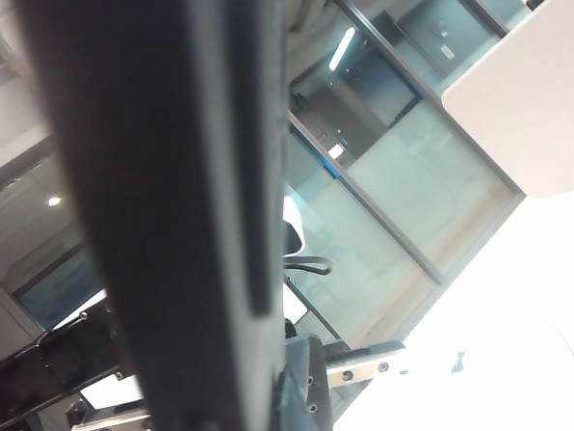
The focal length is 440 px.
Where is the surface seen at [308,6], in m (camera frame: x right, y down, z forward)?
(0.170, -1.634, 3.427)

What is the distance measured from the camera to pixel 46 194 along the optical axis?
115.06 inches

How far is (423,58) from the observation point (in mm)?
3380

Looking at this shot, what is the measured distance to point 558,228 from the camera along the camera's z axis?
2.782ft

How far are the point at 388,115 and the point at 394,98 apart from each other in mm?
141

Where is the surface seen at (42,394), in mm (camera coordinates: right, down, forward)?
(-192, 141, 352)

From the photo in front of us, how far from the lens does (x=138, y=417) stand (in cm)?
22.5

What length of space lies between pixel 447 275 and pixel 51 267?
104.68 inches

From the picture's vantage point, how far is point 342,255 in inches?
122.10

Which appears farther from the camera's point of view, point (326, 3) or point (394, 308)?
point (326, 3)

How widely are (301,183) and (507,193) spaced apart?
5.059 feet

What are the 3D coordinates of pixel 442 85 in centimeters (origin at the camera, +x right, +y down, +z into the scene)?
(119.8, -100.1, 334.8)

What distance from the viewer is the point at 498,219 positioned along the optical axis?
10.528 ft

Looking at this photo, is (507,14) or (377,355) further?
(507,14)

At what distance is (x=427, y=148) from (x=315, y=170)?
0.873 meters

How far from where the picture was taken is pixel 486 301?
0.828m

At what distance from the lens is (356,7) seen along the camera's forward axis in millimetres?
3423

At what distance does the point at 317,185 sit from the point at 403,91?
101.3 centimetres

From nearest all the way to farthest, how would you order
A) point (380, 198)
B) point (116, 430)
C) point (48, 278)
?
point (116, 430) → point (48, 278) → point (380, 198)

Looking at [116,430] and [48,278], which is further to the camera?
[48,278]

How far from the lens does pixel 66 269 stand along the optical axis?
113.26 inches

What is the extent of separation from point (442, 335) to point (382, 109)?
106.78 inches

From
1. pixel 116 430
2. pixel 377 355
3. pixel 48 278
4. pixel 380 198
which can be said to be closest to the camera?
pixel 116 430
